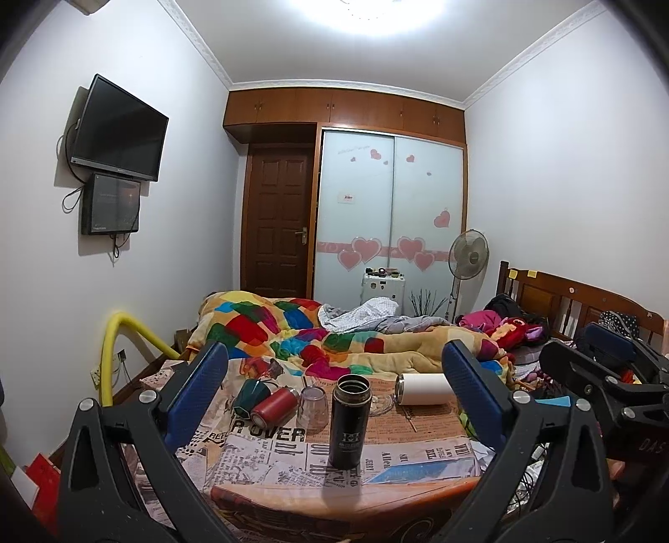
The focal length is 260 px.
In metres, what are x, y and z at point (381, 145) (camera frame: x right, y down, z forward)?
(0.459, -1.215, 2.303)

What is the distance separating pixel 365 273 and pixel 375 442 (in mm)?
1847

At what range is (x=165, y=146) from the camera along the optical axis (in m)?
1.344

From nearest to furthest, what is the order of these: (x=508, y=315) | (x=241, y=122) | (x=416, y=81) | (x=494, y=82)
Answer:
(x=508, y=315)
(x=494, y=82)
(x=416, y=81)
(x=241, y=122)

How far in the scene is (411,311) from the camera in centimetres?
248.4

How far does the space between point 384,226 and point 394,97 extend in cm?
139.8

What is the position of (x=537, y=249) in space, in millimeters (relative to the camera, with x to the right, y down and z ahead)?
(1347, -134, 1312)

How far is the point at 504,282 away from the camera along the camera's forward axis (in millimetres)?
1632

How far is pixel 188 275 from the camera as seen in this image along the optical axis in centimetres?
195.7

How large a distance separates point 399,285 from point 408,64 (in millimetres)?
1983

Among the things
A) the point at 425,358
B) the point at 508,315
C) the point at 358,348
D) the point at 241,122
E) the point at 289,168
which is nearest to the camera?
the point at 425,358

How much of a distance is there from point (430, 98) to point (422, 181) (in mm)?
979

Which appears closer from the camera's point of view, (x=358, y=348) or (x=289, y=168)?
(x=358, y=348)

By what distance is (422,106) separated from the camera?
2194 mm

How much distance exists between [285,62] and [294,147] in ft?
3.912

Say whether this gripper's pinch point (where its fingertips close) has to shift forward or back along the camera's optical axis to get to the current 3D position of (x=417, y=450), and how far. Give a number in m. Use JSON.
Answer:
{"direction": "forward", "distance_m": 0.293}

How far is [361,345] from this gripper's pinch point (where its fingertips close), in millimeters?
985

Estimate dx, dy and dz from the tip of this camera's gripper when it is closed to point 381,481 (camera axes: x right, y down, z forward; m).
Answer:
(0.087, 0.359, 0.219)

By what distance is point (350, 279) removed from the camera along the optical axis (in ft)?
8.207

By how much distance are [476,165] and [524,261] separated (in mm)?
1175

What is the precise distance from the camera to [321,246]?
2460mm

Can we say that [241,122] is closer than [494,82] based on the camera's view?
No

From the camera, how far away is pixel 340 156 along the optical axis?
232.7 cm

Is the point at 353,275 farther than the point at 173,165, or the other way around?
the point at 353,275

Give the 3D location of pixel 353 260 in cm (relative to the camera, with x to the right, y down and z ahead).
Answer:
(18.0, -8.6, 247.8)

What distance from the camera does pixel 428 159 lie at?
2313 mm

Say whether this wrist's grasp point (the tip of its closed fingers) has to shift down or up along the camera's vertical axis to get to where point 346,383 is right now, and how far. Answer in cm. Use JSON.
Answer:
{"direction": "down", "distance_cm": 14.3}
